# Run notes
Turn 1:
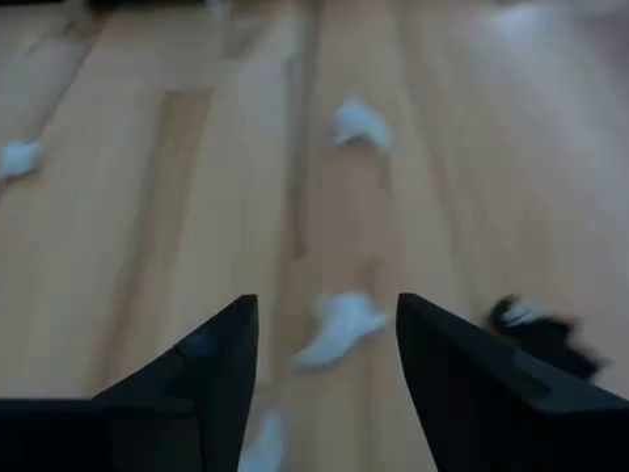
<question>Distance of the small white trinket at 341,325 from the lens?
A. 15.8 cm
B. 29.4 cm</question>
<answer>A.</answer>
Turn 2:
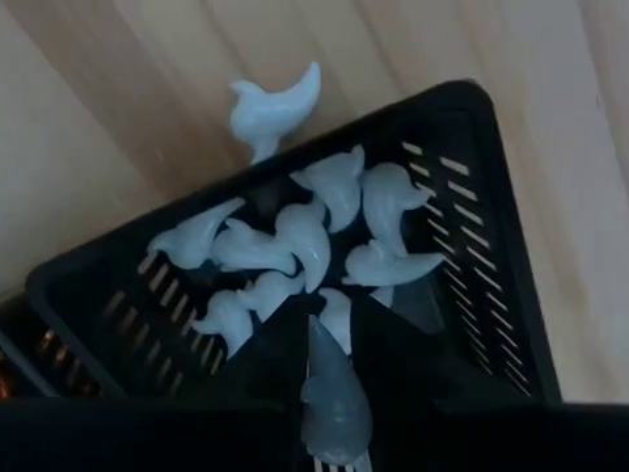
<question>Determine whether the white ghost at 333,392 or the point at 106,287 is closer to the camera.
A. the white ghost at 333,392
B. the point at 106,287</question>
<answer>A.</answer>
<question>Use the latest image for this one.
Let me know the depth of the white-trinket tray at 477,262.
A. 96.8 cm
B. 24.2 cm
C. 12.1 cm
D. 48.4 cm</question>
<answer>C.</answer>
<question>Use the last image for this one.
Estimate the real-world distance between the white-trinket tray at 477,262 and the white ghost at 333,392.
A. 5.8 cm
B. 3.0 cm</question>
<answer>A.</answer>
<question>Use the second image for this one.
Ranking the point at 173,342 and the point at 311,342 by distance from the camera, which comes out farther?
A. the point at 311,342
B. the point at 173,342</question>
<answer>B.</answer>
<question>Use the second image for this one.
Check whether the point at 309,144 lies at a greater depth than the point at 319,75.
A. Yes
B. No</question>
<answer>B.</answer>
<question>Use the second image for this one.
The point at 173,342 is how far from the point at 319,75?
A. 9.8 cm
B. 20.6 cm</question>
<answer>A.</answer>
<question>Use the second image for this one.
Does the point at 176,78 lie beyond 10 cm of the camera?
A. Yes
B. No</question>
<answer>A.</answer>
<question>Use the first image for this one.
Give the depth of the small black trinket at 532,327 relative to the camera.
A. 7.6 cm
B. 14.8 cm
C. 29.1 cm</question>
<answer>B.</answer>
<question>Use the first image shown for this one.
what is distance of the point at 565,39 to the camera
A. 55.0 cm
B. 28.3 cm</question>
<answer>B.</answer>
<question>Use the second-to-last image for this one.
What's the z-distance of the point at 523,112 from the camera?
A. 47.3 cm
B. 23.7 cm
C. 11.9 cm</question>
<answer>B.</answer>
